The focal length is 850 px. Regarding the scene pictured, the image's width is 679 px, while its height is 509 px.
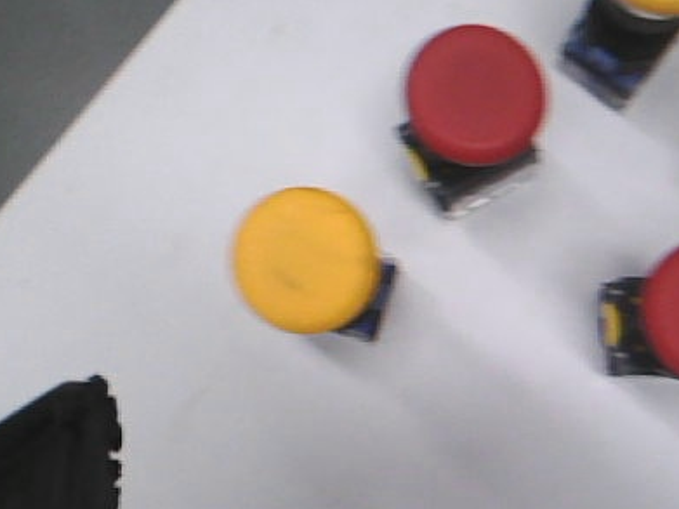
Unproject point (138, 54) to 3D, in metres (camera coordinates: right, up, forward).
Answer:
(-0.072, 0.072, 0.314)

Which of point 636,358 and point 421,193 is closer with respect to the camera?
point 636,358

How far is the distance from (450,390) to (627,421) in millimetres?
58

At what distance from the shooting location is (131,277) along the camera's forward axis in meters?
0.300

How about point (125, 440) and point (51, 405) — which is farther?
point (125, 440)

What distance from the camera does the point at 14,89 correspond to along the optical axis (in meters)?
1.149

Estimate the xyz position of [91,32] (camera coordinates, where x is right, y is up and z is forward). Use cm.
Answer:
(-32.2, 29.1, 115.1)

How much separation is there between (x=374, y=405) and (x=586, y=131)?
119 mm

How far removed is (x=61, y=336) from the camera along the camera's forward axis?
0.300 metres

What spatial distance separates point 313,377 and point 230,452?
3.6 centimetres

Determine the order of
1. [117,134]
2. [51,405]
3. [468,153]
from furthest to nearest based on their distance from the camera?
[117,134] → [468,153] → [51,405]

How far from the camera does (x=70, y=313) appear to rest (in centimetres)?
30.0

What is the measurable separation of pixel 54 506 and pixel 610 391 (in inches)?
8.65

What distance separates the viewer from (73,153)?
1.017 ft

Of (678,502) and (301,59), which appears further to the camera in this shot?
(301,59)

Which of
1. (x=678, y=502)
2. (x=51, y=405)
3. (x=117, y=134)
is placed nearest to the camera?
(x=51, y=405)

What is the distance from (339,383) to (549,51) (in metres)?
0.137

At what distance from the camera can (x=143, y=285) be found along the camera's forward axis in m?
0.299

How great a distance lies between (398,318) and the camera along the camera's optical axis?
0.286 metres

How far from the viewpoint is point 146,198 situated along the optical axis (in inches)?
11.96

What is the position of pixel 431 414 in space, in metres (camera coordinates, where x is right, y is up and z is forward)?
(0.030, -0.053, 0.280)

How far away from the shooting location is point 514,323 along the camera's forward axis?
0.281 m

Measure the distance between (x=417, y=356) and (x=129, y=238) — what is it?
0.107 m
